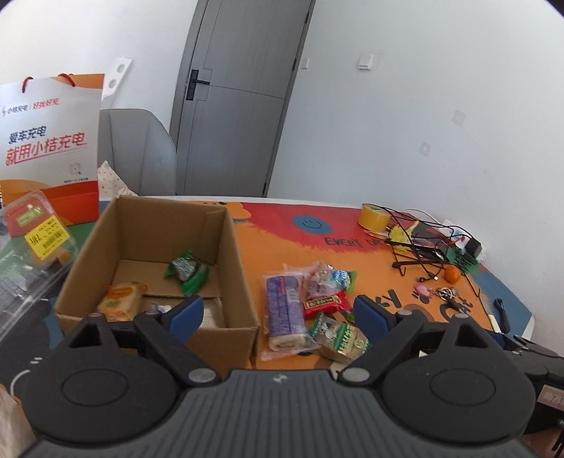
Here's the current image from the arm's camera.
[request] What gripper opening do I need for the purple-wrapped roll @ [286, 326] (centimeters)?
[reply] About 4.1cm
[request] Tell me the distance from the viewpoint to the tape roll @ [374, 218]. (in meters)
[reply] About 0.627m
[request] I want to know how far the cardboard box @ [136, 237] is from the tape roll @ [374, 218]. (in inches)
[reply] About 21.0in
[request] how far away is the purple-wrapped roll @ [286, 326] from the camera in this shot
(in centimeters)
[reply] About 27.7cm
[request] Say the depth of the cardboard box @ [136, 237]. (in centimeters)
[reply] About 31.4cm
